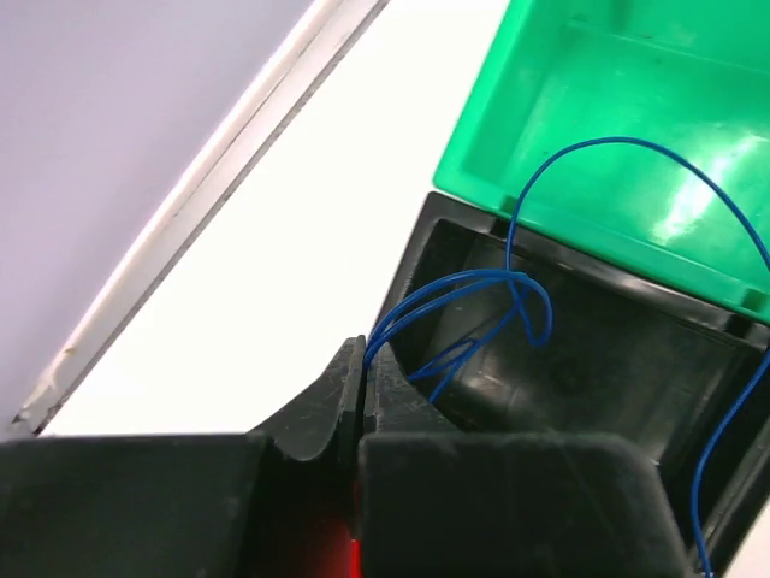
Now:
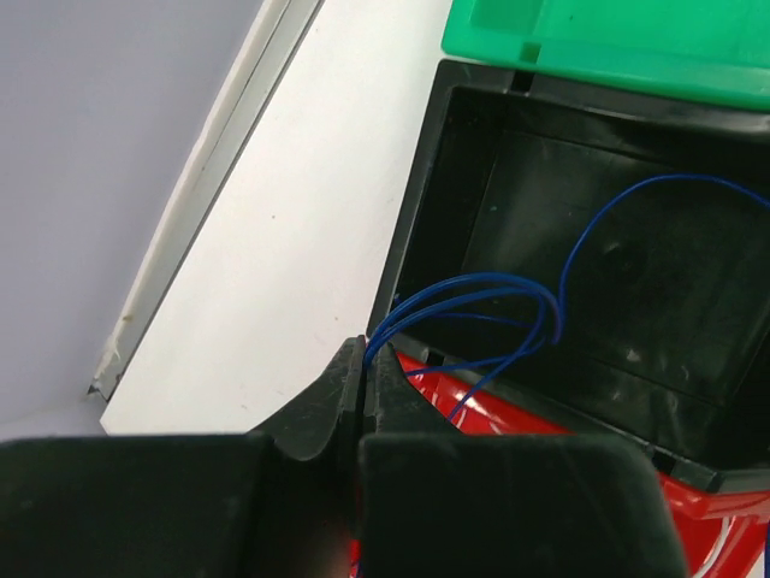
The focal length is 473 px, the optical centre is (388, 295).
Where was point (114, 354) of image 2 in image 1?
[50, 386]
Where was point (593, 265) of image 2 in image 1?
[543, 375]
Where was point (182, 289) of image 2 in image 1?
[137, 331]
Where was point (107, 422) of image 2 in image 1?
hidden
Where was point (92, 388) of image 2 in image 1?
[18, 417]
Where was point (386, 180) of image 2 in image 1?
[360, 262]
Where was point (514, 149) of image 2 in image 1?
[483, 259]
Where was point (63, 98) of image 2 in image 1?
[45, 144]
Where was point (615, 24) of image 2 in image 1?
[581, 168]
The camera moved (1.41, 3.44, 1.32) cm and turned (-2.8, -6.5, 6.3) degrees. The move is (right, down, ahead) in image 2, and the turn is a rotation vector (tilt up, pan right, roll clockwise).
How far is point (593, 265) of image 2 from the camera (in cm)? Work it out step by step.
Same point in image 1: (543, 375)
Lens distortion: small
With the camera's turn undone = (543, 375) rotated by (2.8, 6.5, -6.3) degrees = (611, 333)
Disparity in y = 333 - 265 = 68 px
Pixels from centre = 333 - 295 = 38 px
Depth = (focal length · move down - pixels from centre · move ahead) / disparity = (473 · 3.44 - 38 · 1.32) / 68 = (1627.12 - 50.16) / 68 = 1576.96 / 68 = 23.2 cm
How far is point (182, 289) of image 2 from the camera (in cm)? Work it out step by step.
Same point in image 1: (137, 331)
Lens distortion: small
With the camera's turn undone = (137, 331) rotated by (2.8, 6.5, -6.3) degrees = (207, 330)
Disparity in y = 330 - 289 = 41 px
Pixels from centre = 330 - 295 = 35 px
Depth = (focal length · move down - pixels from centre · move ahead) / disparity = (473 · 3.44 - 35 · 1.32) / 41 = (1627.12 - 46.2) / 41 = 1580.92 / 41 = 38.6 cm
